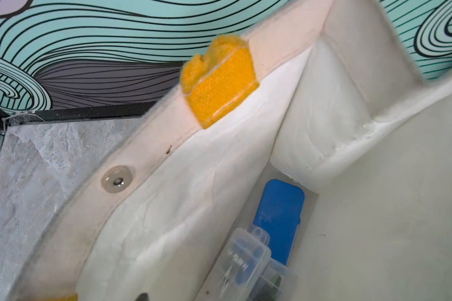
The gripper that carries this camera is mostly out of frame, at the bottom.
How far is the blue case at (280, 213) beyond where the jaws currently end, along the gripper axis (centimetres)?
Answer: 15.8 cm.
Could you work out how far sideways the hand has to go to line up with the blue case at (280, 213) (centimetres)?
Answer: 9.5 cm right.
